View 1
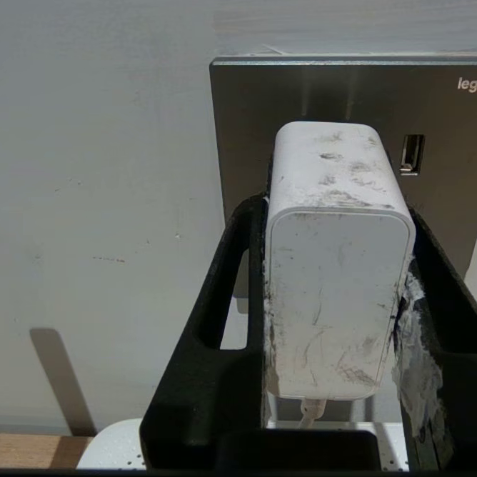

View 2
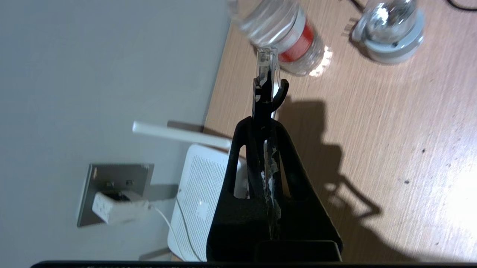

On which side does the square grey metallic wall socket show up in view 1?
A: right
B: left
A
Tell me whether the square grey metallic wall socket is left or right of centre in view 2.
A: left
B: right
A
